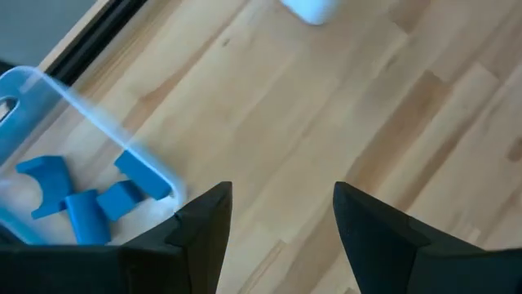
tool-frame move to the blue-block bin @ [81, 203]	left: 7.9 inches / down: 3.6 inches / forward: 5.5 inches
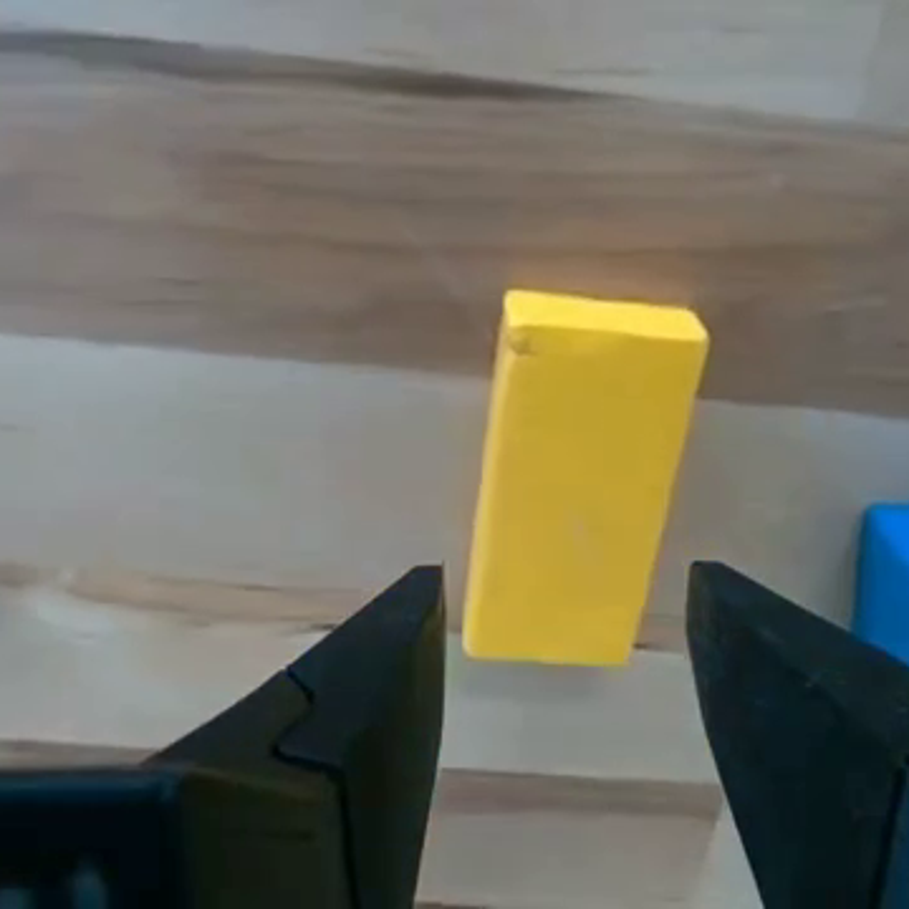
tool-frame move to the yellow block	right: 0.1 inches / up: 0.3 inches / forward: 0.8 inches
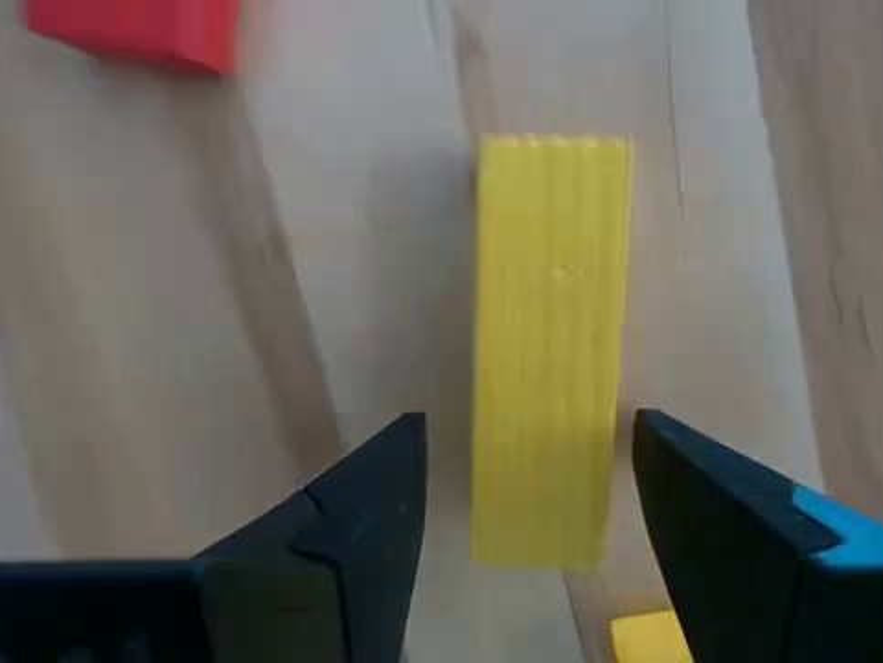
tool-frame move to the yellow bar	right: 0.0 inches / up: 0.9 inches / back: 0.3 inches
